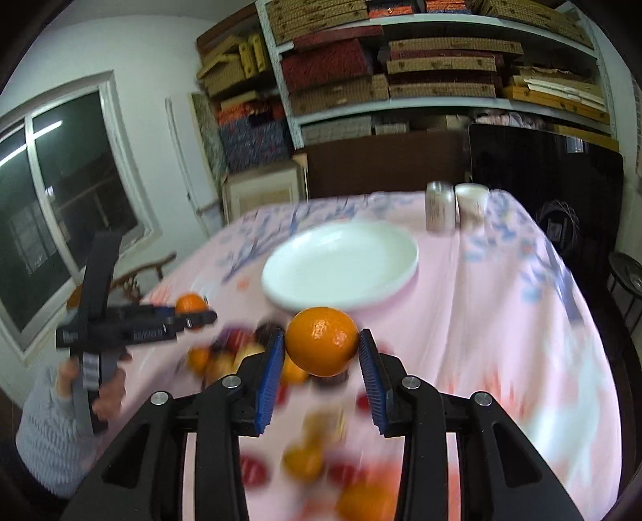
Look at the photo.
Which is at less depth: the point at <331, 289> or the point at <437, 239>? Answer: point at <331, 289>
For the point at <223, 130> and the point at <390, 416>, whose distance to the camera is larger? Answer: point at <223, 130>
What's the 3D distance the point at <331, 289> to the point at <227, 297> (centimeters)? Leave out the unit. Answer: 19.6
